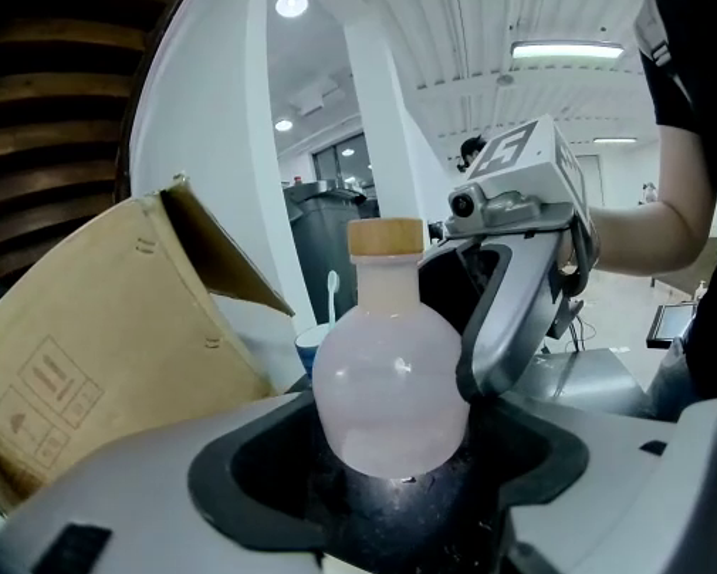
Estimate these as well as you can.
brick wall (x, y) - brick wall not found
the bottle camera depth - 62 mm
